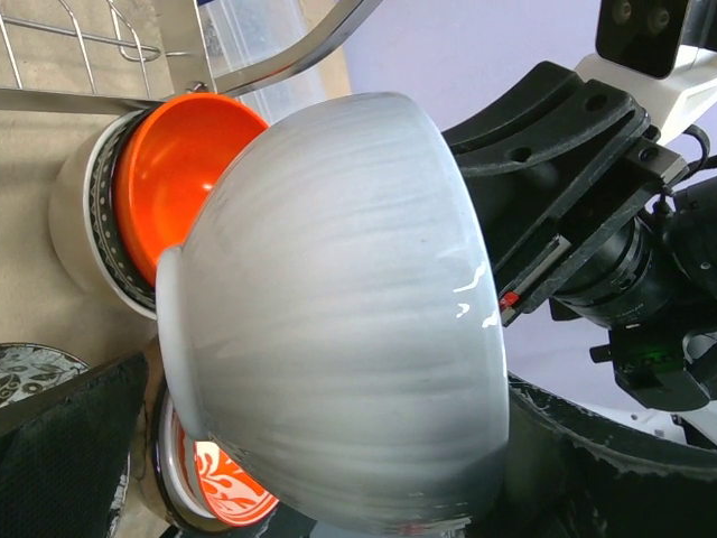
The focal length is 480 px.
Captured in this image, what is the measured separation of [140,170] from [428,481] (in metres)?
0.187

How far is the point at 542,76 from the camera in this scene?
0.201 meters

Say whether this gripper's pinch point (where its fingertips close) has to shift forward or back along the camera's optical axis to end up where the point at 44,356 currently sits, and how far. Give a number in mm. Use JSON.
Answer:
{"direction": "forward", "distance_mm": 42}

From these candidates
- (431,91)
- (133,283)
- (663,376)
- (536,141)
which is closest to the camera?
(536,141)

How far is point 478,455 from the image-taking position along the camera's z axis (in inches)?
3.60

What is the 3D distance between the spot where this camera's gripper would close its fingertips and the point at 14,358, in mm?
124

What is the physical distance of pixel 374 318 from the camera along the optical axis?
8.5 cm

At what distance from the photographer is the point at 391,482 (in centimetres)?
9.2

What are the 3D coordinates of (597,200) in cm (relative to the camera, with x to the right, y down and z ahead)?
(9.4, -2.7, 19.6)

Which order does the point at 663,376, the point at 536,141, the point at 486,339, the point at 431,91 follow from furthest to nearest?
the point at 431,91
the point at 663,376
the point at 536,141
the point at 486,339

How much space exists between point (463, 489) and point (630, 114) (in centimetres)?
14.7

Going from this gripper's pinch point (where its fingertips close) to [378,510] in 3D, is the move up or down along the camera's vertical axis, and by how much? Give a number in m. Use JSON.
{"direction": "down", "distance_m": 0.022}

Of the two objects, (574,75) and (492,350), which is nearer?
(492,350)

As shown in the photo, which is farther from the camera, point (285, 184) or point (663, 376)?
point (663, 376)

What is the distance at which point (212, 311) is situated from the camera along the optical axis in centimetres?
10.0

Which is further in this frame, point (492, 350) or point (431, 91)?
point (431, 91)

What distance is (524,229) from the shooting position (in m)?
0.189

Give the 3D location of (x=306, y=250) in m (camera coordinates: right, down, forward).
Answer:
(-0.010, -0.003, 0.089)

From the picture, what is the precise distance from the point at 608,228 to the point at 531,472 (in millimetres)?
131

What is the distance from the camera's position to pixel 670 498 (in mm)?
58

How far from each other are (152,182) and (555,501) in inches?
8.41

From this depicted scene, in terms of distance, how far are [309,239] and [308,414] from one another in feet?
0.109

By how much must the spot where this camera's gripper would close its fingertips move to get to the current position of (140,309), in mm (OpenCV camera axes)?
(-88, -6, 80)

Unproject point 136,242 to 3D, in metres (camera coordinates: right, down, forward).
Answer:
(-0.095, -0.011, 0.199)

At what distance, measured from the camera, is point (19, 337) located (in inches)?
9.06

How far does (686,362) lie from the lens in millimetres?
267

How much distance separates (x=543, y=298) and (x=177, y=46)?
0.803 feet
